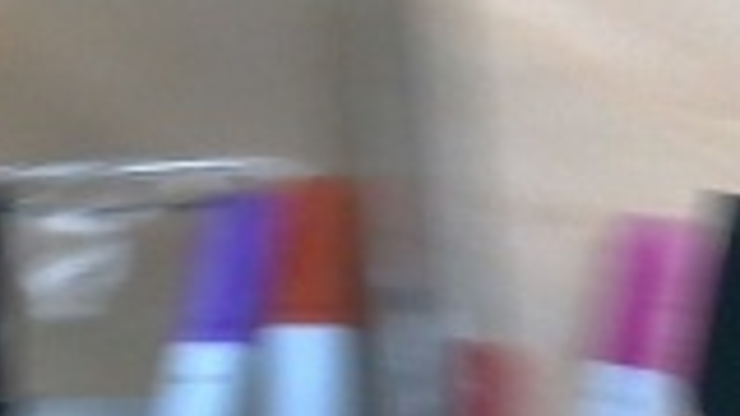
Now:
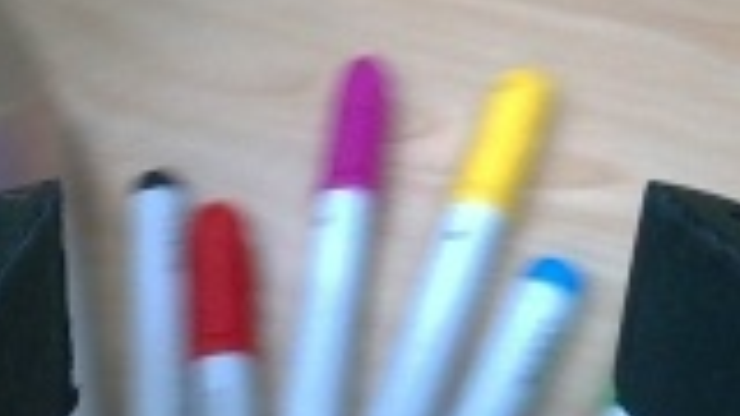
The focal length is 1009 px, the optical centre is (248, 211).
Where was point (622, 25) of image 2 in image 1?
out of view
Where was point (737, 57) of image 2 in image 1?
out of view
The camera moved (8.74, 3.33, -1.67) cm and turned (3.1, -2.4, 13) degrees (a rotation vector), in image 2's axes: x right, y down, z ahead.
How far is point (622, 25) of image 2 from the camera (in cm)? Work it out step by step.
In image 1: out of view, so can't triangulate
Depth ≈ 28.9 cm
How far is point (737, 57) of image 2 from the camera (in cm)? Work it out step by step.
In image 1: out of view, so can't triangulate
Depth ≈ 27.3 cm
